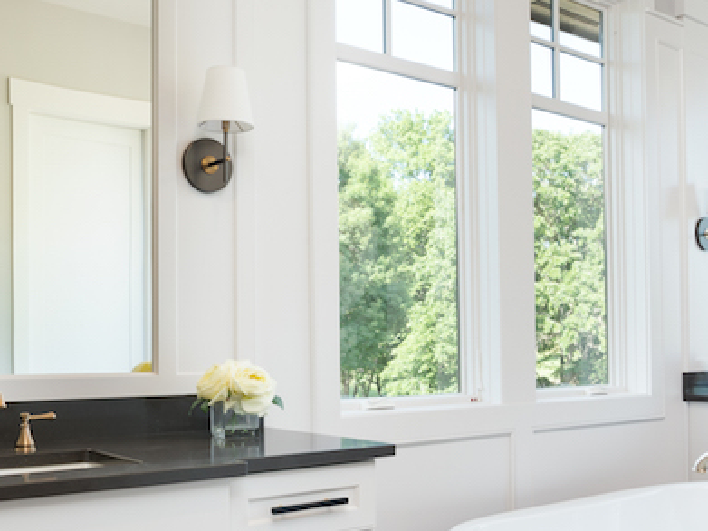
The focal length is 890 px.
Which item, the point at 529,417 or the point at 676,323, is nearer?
the point at 529,417

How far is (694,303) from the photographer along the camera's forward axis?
4.26m

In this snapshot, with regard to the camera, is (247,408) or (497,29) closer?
(247,408)

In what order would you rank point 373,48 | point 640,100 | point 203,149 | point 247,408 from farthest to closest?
point 640,100
point 373,48
point 203,149
point 247,408

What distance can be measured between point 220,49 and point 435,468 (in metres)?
1.56

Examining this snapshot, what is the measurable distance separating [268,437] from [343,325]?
741 millimetres

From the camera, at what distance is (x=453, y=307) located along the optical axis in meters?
3.37

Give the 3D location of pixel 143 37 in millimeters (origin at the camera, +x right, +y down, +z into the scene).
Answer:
(-582, -621, 2491)

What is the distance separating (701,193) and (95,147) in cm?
309

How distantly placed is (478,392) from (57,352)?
5.53ft

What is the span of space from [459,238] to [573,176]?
2.49 ft

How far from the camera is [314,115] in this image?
2836 mm

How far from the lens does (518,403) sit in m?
3.38

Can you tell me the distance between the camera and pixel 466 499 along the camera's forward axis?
316cm

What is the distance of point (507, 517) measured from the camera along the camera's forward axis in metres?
2.83

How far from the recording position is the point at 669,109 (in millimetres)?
4234

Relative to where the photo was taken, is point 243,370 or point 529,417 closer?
point 243,370

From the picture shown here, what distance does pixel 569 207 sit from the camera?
3831 mm

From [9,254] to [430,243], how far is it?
1.59 meters

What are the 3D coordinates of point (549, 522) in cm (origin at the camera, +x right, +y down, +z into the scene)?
(66, 88, 295)

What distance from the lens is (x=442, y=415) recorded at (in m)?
3.10

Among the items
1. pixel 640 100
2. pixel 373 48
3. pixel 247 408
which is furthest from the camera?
pixel 640 100

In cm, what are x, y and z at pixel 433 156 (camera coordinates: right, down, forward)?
(29, -39, 336)
